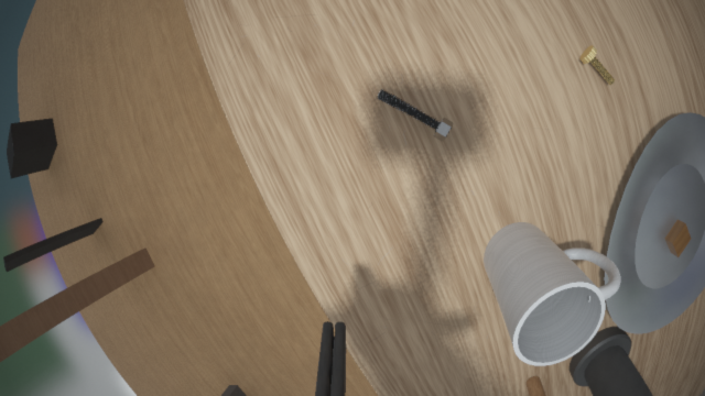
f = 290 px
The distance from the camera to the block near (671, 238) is 0.17 m.
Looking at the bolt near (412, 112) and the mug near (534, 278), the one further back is the bolt.
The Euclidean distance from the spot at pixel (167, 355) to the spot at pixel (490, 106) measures 2.64 m.
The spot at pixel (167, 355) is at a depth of 1.76 m.
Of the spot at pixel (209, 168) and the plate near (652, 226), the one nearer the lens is the plate near (652, 226).
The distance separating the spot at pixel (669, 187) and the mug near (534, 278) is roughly 0.23 m.
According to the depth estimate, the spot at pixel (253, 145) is 0.27 m from the camera.
